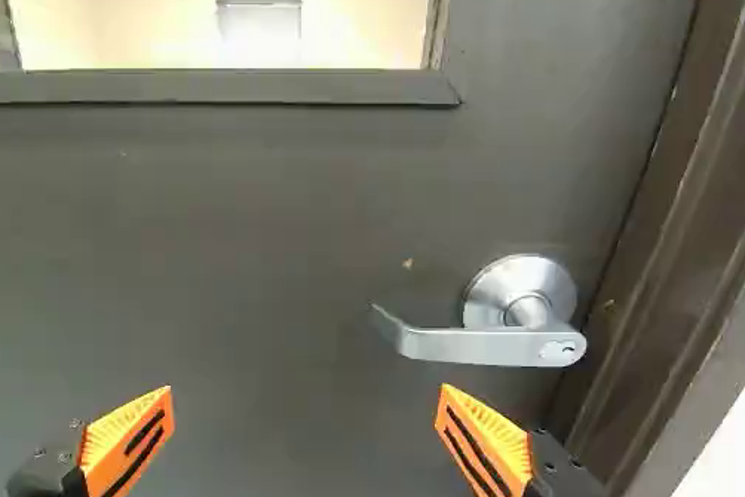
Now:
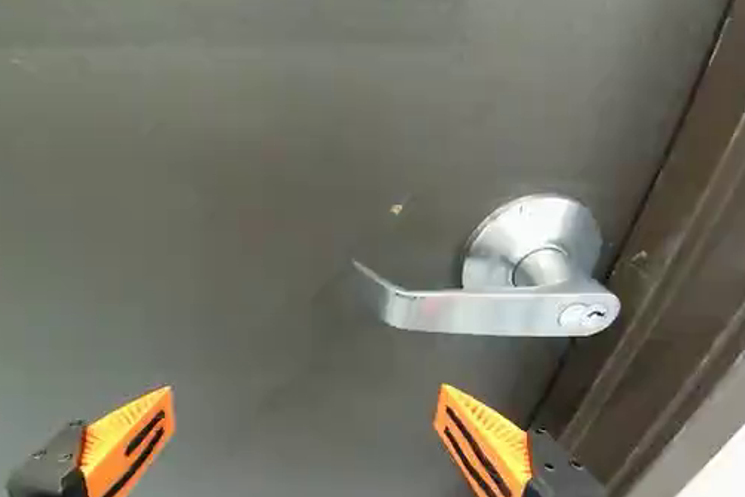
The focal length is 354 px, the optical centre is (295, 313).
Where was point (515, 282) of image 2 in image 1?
[506, 323]
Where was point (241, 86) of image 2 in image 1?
[291, 174]
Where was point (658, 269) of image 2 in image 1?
[623, 314]
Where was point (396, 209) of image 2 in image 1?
[408, 264]
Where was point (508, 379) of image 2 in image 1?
[508, 407]
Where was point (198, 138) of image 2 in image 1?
[256, 210]
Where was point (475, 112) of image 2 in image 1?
[469, 193]
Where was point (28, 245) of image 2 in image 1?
[113, 286]
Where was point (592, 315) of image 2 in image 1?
[565, 350]
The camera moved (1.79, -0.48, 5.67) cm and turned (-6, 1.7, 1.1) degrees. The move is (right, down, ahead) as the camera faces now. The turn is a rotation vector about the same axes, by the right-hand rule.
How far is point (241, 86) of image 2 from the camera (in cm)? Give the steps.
Same point in image 1: (291, 174)
Lens distortion: small
Corrected for the turn = (291, 174) rotated by (6, -1.7, -1.1) degrees = (277, 129)
Shift in y = 129 - 86 = 43 px
Pixels from centre = 129 - 313 = -184 px
Depth = (focal length · move down - pixels from centre · move ahead) / shift = (354 · (-0.48) - (-184) · 5.67) / 43 = (-169.92 - (-1043.28)) / 43 = 873.36 / 43 = 20.3 cm
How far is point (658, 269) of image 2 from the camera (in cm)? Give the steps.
Same point in image 1: (623, 314)
Lens distortion: too large to triangulate
Estimated depth ≈ 21.2 cm
